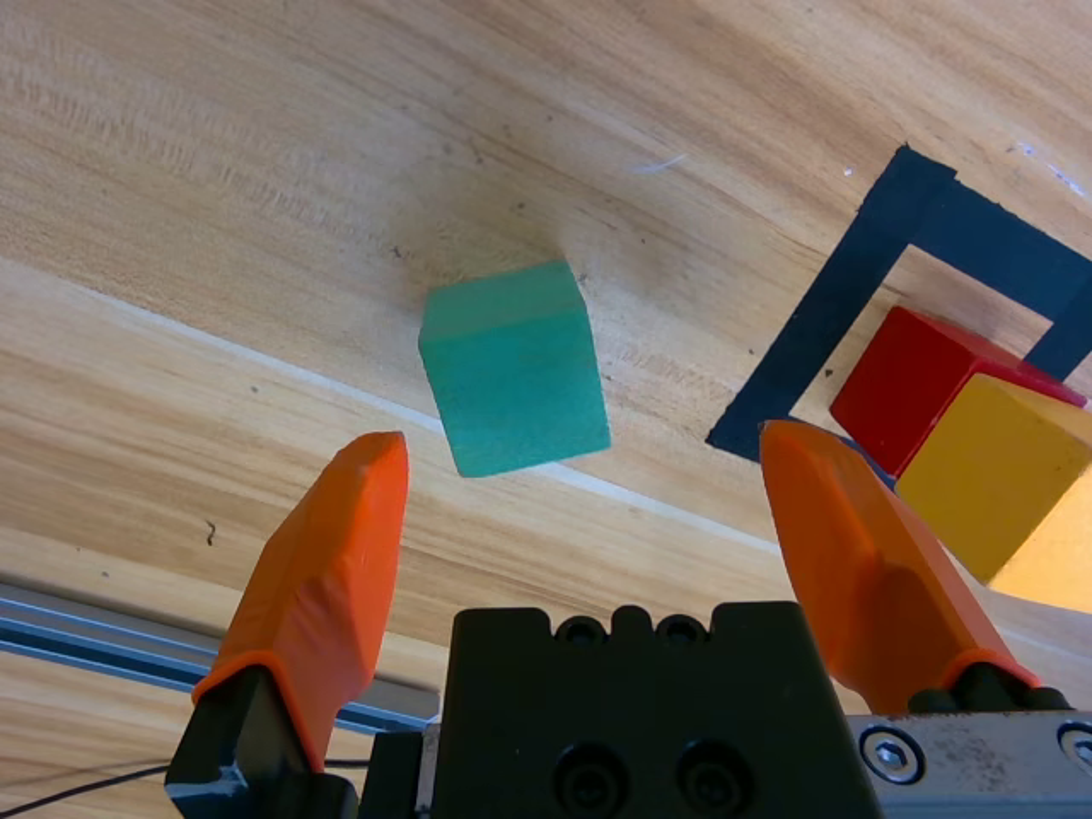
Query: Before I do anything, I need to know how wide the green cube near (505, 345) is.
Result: 3.9 cm
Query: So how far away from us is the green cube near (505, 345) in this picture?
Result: 15.7 cm
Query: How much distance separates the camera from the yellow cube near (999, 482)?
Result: 15.6 cm
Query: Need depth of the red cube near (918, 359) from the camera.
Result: 19.0 cm
